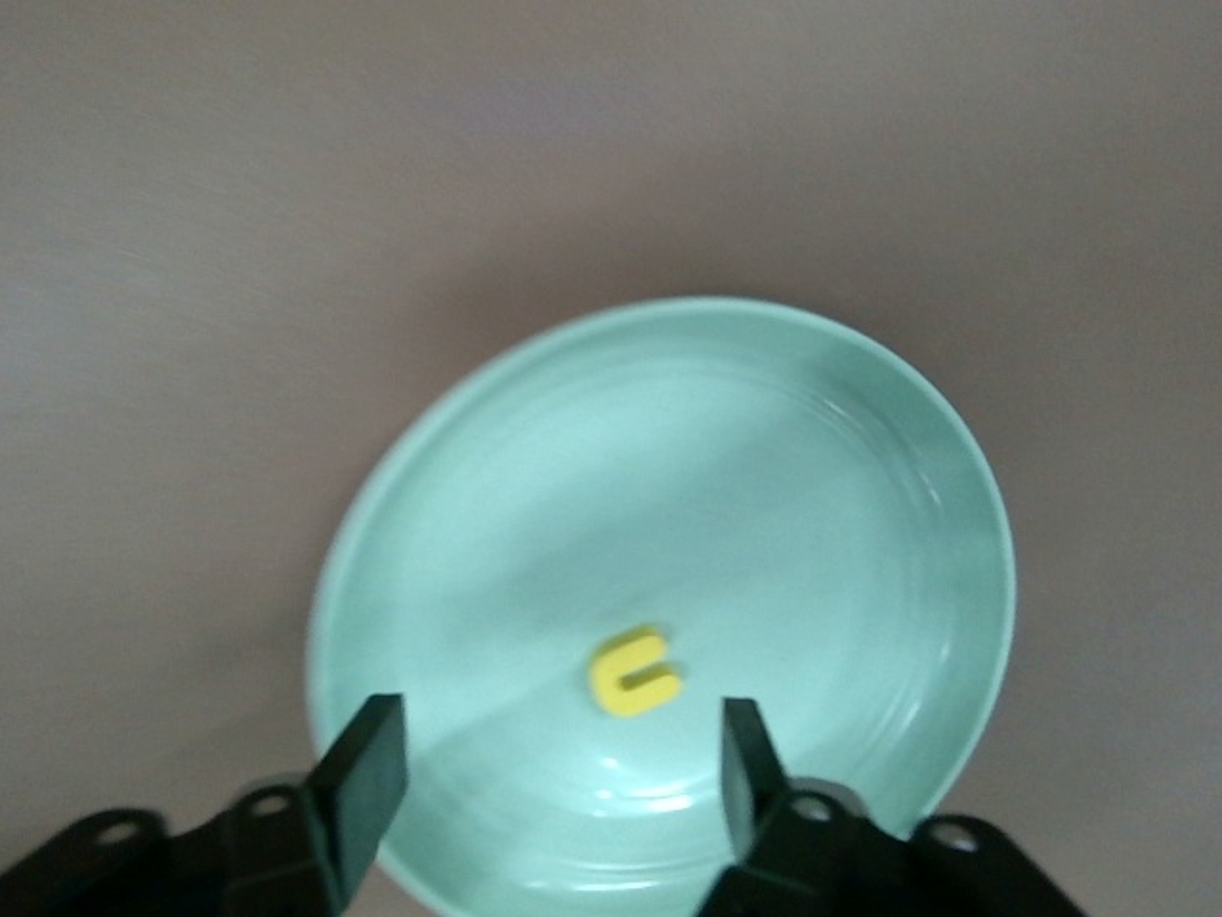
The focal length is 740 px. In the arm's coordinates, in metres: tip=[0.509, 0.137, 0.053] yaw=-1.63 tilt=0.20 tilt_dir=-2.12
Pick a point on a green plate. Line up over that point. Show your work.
Green plate: at (841, 480)
Spot straight below the gripper: (544, 632)
Gap right in the image ≈ 0.089 m
Gap up in the image ≈ 0.040 m
Image right, in the arm's axes = (cos(yaw), sin(yaw)) = (cos(-1.63), sin(-1.63)) = (-0.059, -0.998)
Image up, in the arm's axes = (-sin(yaw), cos(yaw)) = (0.998, -0.059)
Move = gap right · image right + gap up · image up = 0.089 · (-0.059, -0.998) + 0.040 · (0.998, -0.059) = (0.035, -0.091) m
New position = tip + move = (0.509, 0.137) + (0.035, -0.091) = (0.544, 0.046) m
Length of the move = √(0.035² + (-0.091)²) = 0.097 m
Already lined up (within 0.02 m)? 0.097 ≥ 0.02, so no
